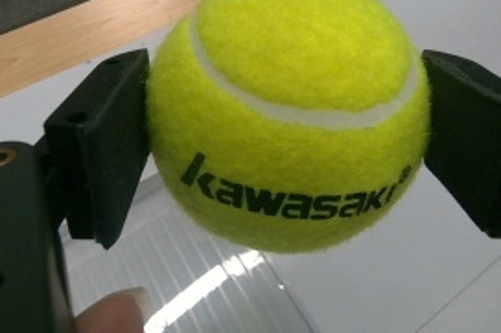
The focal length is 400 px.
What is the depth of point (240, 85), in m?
0.08
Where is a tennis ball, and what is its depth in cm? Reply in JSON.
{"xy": [288, 87], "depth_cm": 8.2}
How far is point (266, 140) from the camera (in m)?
0.08
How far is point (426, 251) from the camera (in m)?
0.25
